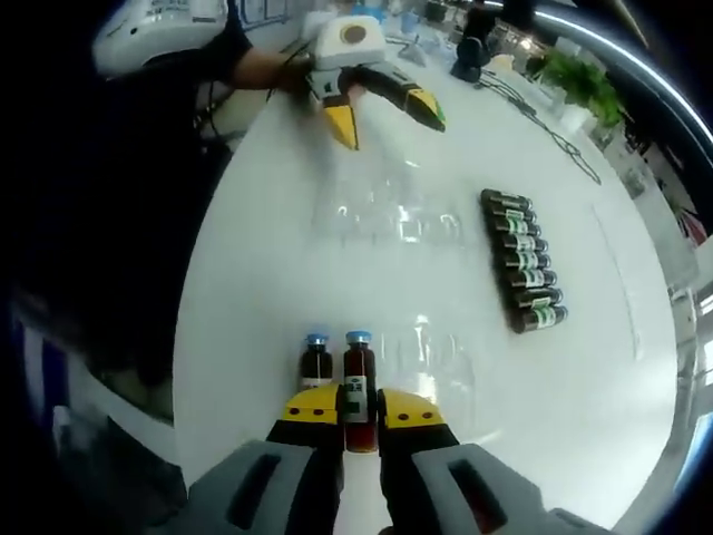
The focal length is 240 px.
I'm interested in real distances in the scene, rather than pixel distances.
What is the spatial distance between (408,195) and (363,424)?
0.19 metres

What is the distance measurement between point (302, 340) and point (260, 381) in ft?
0.13

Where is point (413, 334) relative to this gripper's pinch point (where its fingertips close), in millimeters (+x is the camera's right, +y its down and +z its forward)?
(19, -14, 28)

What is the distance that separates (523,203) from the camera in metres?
0.21

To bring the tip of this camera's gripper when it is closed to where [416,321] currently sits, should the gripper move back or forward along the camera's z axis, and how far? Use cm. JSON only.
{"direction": "forward", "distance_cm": 3.2}

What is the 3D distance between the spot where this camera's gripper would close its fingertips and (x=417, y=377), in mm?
29

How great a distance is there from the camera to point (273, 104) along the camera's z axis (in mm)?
265

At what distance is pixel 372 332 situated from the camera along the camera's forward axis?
15.3 centimetres

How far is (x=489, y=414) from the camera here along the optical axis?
0.14 metres

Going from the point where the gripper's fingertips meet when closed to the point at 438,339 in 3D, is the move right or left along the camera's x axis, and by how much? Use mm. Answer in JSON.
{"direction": "right", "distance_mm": 37}

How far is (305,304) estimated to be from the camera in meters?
0.15

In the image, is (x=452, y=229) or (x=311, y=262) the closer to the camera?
(x=311, y=262)

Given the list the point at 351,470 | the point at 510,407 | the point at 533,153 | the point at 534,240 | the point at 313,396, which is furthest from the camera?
the point at 533,153

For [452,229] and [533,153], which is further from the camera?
[533,153]

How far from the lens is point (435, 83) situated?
0.37 meters

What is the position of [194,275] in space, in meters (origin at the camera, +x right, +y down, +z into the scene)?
(-0.140, 0.002, 0.151)

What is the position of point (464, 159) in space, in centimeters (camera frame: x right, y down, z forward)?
(11.6, -13.9, 24.9)

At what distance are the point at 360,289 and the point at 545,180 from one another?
0.34 m

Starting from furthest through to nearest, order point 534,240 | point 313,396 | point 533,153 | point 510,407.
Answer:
point 533,153 → point 534,240 → point 510,407 → point 313,396

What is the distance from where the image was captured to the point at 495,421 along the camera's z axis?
133 millimetres

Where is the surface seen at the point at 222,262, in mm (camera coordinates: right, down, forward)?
(-115, -9, 159)

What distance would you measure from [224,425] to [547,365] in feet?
0.85

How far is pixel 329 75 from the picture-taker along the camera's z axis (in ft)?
0.59

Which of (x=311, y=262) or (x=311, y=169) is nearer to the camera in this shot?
(x=311, y=262)

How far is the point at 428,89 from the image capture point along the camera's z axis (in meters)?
0.34

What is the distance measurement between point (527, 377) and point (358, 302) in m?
0.15

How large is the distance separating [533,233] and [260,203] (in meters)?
0.26
